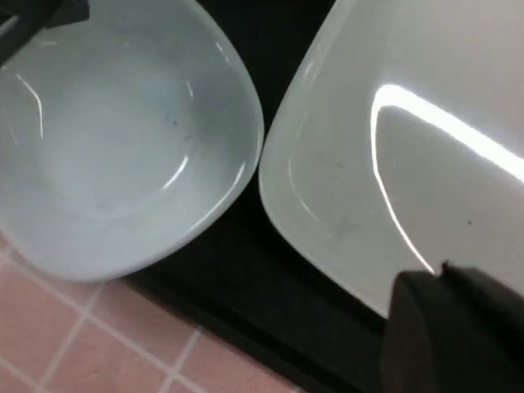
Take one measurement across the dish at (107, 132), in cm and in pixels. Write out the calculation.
Physical size ≈ 13.1 cm
Edges: (4, 234), (222, 32)
Apparent size = √((222 − 4)² + (234 − 32)²) = 297 px
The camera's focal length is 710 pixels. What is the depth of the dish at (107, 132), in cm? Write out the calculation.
Distance from the camera = focal length × physical size ÷ apparent size = 710 × 13.1 ÷ 297 = 31.3 cm
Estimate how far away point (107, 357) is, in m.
0.326
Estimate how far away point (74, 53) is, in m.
0.331
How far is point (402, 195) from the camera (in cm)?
30.8
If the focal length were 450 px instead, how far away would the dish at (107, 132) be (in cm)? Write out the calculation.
Distance from the camera = focal length × physical size ÷ apparent size = 450 × 13.1 ÷ 297 = 19.8 cm
